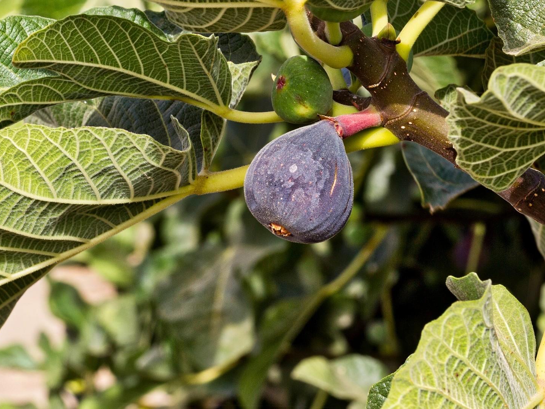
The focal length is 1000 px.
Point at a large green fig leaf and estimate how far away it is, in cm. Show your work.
Location: (116, 65)
Opposite edges: (15, 65), (227, 63)
Apparent size = sqrt((227 - 15)^2 + (65 - 63)^2) = 212 px
True size: about 9.0 cm
Distance from the camera = focal length * true size / apparent size = 1000 * 9.0 / 212 = 42.5 cm
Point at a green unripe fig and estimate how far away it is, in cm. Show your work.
Location: (302, 90)
Opposite edges: (299, 123), (303, 55)
Apparent size = sqrt((303 - 299)^2 + (123 - 55)^2) = 68 px
True size: about 2.9 cm
Distance from the camera = focal length * true size / apparent size = 1000 * 2.9 / 68 = 42.6 cm
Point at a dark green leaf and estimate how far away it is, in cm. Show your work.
Location: (435, 176)
Opposite edges: (402, 144), (456, 196)
Apparent size = sqrt((456 - 402)^2 + (196 - 144)^2) = 75 px
True size: about 4.4 cm
Distance from the camera = focal length * true size / apparent size = 1000 * 4.4 / 75 = 58.7 cm
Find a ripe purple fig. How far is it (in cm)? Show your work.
Location: (301, 185)
Opposite edges: (286, 239), (320, 120)
Apparent size = sqrt((320 - 286)^2 + (239 - 120)^2) = 124 px
True size: about 4.9 cm
Distance from the camera = focal length * true size / apparent size = 1000 * 4.9 / 124 = 39.5 cm
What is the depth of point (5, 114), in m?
0.448
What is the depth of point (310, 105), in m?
0.415
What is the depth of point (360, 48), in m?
0.410
